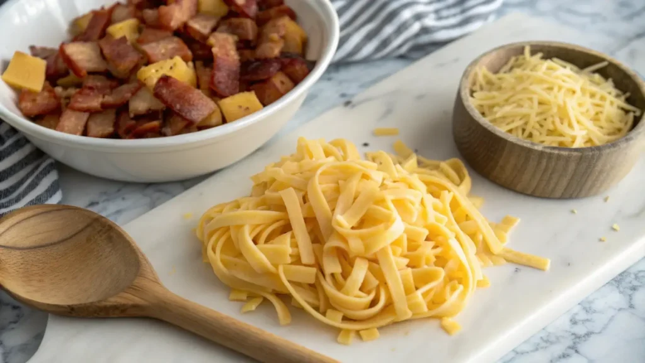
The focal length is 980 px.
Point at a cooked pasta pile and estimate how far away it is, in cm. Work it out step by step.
Position in the image: (356, 239)
Endpoints: (196, 234), (547, 259)
Span in the image = √((547 - 196)² + (259 - 234)²) = 352 px
Actual span ≈ 20.4 cm
Distance from the camera = focal length × actual span / span in the image = 980 × 20.4 / 352 = 56.8 cm
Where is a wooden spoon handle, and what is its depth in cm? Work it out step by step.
Position in the image: (228, 331)
Endpoints: (150, 301), (337, 362)
Span in the image = √((337 - 150)² + (362 - 301)²) = 197 px
Actual span ≈ 10.8 cm
Distance from the camera = focal length × actual span / span in the image = 980 × 10.8 / 197 = 53.7 cm
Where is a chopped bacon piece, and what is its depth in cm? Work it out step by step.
Position in the image: (184, 99)
Endpoints: (156, 84), (210, 113)
Span in the image = √((210 - 156)² + (113 - 84)²) = 61 px
Actual span ≈ 3.9 cm
Distance from the camera = focal length × actual span / span in the image = 980 × 3.9 / 61 = 62.7 cm
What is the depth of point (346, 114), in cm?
69.8
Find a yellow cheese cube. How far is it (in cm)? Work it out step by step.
Position in the image: (166, 70)
Endpoints: (136, 74), (193, 70)
Span in the image = √((193 - 136)² + (74 - 70)²) = 57 px
Actual span ≈ 3.6 cm
Distance from the camera = focal length × actual span / span in the image = 980 × 3.6 / 57 = 61.9 cm
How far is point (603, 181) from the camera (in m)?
0.610
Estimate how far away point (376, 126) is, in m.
0.689
